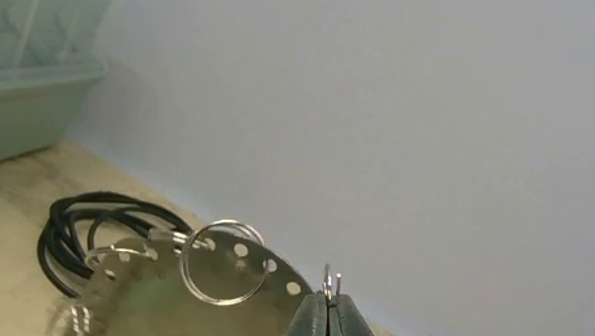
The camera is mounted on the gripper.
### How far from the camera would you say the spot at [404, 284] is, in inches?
28.6 inches

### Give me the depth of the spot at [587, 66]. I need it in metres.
0.622 metres

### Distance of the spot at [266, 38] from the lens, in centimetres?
68.6 centimetres

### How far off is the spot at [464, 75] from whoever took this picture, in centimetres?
65.0 centimetres

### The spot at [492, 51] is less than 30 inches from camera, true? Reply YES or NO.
YES

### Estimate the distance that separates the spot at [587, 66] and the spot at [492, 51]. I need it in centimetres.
10.8 centimetres

